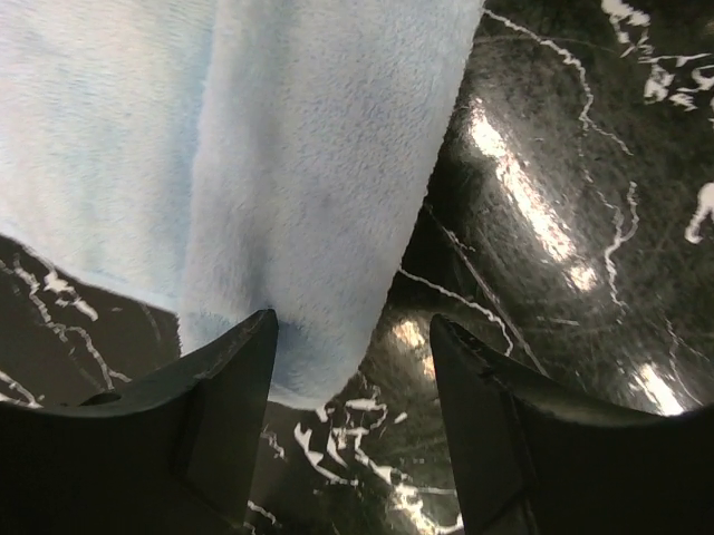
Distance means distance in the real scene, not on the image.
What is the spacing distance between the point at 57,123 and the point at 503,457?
0.532 ft

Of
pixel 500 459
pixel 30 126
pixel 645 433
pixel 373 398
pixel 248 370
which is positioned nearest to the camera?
pixel 645 433

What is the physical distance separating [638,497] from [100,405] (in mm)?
76

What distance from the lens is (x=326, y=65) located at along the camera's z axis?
121mm

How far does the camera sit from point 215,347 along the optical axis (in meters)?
0.108

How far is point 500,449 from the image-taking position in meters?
0.082

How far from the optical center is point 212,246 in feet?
0.472

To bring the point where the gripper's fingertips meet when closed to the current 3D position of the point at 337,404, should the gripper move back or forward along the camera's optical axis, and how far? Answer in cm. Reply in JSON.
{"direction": "forward", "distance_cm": 3.4}

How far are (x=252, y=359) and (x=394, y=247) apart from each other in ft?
0.181

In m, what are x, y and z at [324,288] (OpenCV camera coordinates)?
(-0.011, 0.005, 0.144)

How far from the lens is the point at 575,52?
5.08 inches

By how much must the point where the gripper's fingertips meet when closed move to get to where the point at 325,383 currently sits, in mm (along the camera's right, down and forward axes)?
(-10, 22, 10)

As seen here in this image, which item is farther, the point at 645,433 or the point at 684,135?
the point at 684,135

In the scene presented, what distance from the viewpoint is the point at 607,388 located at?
0.164m

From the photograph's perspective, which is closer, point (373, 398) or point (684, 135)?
point (684, 135)

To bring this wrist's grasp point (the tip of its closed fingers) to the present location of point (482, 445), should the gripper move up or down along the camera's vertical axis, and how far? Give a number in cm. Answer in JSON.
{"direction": "down", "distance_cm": 1.8}

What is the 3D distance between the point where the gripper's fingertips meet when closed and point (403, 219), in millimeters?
41

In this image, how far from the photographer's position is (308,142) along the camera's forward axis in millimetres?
129

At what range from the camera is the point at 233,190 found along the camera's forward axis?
13.6 centimetres

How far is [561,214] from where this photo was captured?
145mm

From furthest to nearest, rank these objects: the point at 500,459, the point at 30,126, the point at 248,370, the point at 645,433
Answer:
the point at 30,126
the point at 248,370
the point at 500,459
the point at 645,433

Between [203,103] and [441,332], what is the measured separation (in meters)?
0.102

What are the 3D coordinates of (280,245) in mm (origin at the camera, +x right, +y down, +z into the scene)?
(-25, -8, 142)

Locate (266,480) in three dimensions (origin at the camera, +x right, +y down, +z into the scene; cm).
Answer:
(-4.4, 9.9, 20.3)

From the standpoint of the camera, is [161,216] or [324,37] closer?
[324,37]

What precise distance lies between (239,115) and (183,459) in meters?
0.096

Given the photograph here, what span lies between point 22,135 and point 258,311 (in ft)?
0.321
